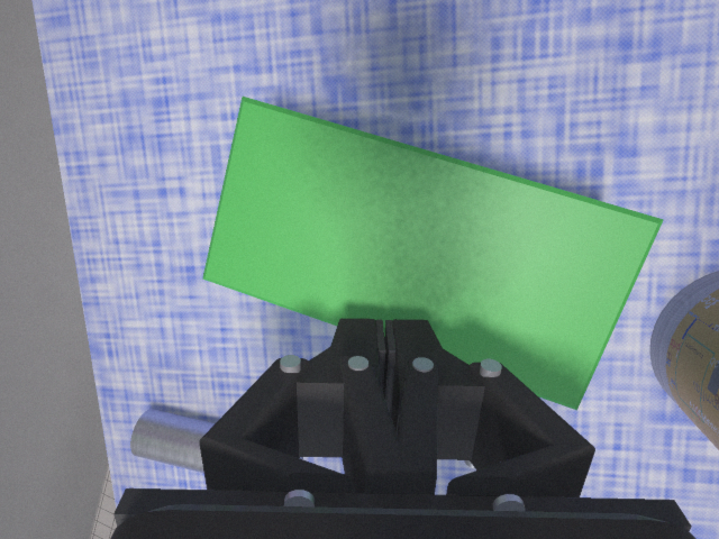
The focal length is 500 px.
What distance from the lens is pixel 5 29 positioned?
1.11 m

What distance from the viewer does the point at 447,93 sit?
18.3 cm

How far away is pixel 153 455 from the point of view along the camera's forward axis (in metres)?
0.21

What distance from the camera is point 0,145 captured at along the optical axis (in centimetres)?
117.2

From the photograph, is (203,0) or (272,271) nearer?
(272,271)

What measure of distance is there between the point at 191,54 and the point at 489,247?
0.14 meters

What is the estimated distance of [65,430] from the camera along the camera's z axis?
51.50 inches

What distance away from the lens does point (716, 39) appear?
0.543ft

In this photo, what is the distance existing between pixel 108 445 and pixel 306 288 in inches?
6.51

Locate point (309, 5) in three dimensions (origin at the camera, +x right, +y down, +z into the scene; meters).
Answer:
(-0.019, -0.098, 0.186)

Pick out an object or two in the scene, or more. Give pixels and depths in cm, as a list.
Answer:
- block (425, 246): 13.9 cm

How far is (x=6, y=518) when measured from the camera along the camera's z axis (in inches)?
55.57

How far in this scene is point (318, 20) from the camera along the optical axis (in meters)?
0.19

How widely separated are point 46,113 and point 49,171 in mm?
129

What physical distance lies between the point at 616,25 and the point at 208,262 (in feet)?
0.51

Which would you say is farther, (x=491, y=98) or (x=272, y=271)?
(x=491, y=98)

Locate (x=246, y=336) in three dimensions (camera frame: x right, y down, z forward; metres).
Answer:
(-0.049, 0.029, 0.218)
